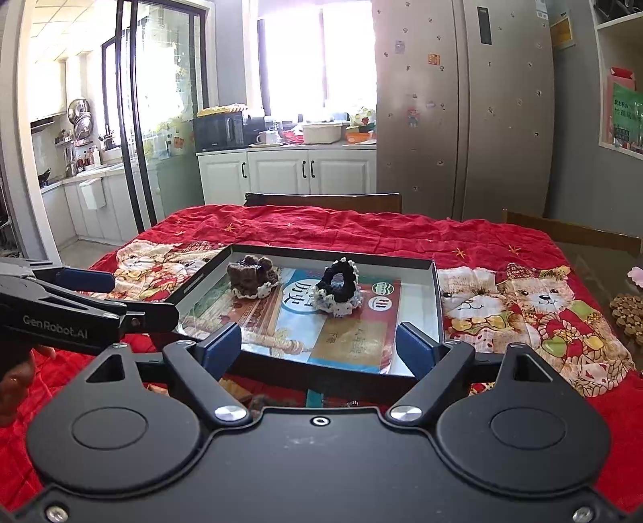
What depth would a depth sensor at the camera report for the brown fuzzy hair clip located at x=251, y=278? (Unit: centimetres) 38.4 cm.
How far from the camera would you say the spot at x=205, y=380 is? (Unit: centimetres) 6.7 cm.
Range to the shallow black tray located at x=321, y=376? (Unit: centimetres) 24.4 cm.
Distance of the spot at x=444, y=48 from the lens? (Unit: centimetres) 104.4 cm.
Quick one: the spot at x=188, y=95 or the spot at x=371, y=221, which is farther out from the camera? The spot at x=188, y=95.
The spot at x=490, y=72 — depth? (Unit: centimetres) 102.7 cm.
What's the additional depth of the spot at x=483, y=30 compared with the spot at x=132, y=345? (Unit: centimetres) 62.6 cm.
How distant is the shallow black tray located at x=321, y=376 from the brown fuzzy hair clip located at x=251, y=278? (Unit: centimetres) 18.3 cm.
